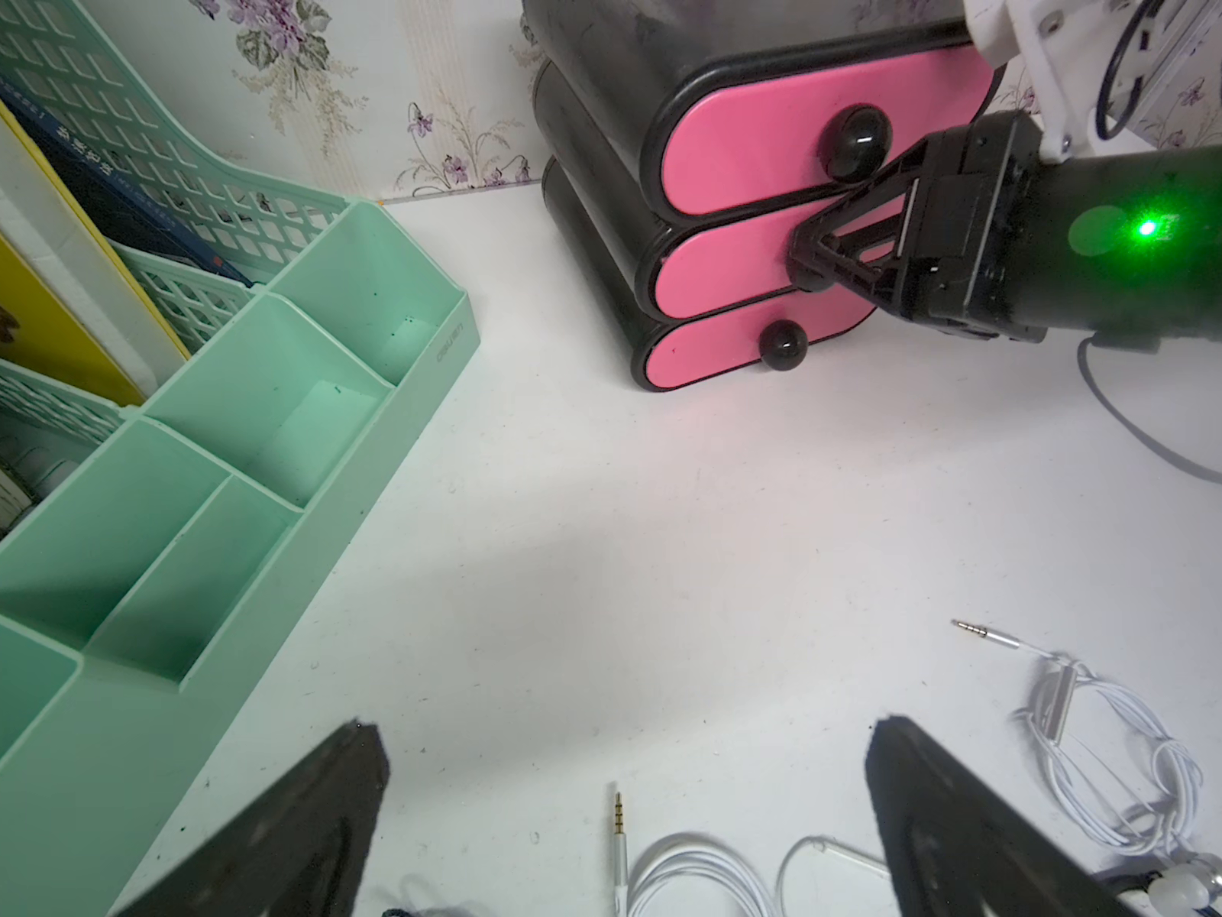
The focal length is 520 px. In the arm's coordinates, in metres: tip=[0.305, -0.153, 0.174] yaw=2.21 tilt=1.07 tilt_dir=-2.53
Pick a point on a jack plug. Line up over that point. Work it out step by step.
Jack plug: at (619, 832)
Spot straight below the gripper: (612, 794)
Gap right in the picture ≈ 0.003 m
Gap up in the picture ≈ -0.013 m
Picture right, in the arm's axes = (cos(yaw), sin(yaw)) = (cos(2.21), sin(2.21)) = (-0.597, 0.803)
Picture up, in the arm's axes = (-sin(yaw), cos(yaw)) = (-0.803, -0.597)
Move = gap right × picture right + gap up × picture up = 0.003 × (-0.597, 0.803) + (-0.013) × (-0.803, -0.597) = (0.009, 0.010) m
New position = tip + move = (0.305, -0.153) + (0.009, 0.010) = (0.314, -0.143) m
Length of the move = √(0.009² + 0.010²) = 0.013 m
Lined up before the move (within 0.02 m)? 0.013 < 0.02, so yes
